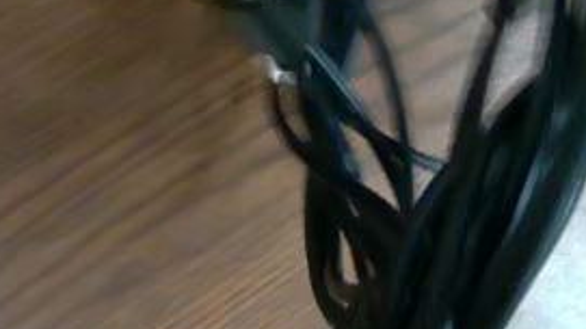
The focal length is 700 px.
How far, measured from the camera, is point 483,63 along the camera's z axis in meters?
0.203

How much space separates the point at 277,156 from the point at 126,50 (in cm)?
4.7

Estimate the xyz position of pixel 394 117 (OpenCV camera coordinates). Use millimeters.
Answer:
(30, -13, 202)

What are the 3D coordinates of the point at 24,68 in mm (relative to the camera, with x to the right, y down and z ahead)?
(-60, -23, 175)

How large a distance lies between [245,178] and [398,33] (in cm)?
5.9

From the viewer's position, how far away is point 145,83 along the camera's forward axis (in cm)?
18.3

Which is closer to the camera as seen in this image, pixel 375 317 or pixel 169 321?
pixel 375 317

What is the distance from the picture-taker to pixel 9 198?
17.9cm

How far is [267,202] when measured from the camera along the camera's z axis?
7.70 inches

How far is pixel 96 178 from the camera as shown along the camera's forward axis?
183mm

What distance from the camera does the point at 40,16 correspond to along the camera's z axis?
0.571ft

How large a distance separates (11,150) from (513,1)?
0.143 metres

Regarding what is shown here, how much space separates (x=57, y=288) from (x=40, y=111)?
0.042m

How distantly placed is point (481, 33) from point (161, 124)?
96mm

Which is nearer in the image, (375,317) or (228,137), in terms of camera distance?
(375,317)

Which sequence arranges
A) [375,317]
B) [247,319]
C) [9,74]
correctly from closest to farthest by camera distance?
[375,317]
[9,74]
[247,319]

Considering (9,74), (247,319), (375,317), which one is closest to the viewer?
(375,317)

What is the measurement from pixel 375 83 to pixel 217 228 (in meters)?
0.058

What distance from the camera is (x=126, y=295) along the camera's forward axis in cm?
18.9

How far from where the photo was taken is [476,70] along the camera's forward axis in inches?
8.01

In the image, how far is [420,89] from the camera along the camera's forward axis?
8.01 inches

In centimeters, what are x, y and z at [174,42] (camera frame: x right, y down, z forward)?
(-2.9, -3.1, 18.3)

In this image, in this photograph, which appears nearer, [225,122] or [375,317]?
[375,317]
